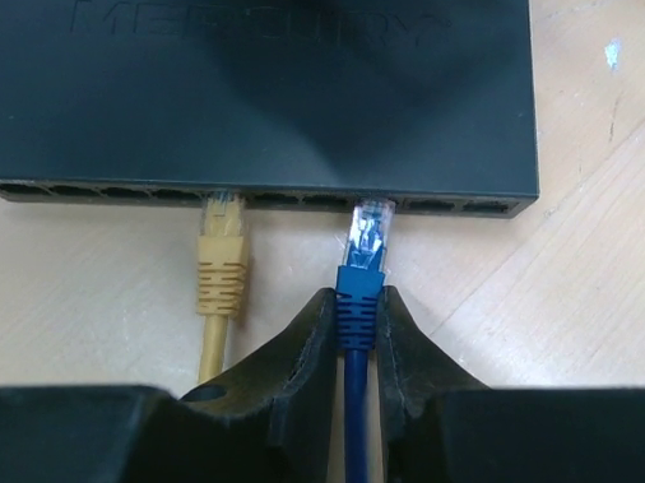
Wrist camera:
Which side of the switch, right or left in the camera view, faces away from the blue plug at (x=369, y=235)?
Answer:
left
To push the switch closer to the blue plug at (x=369, y=235), which way in the camera image should the gripper shove it, right or left?
Answer:
right
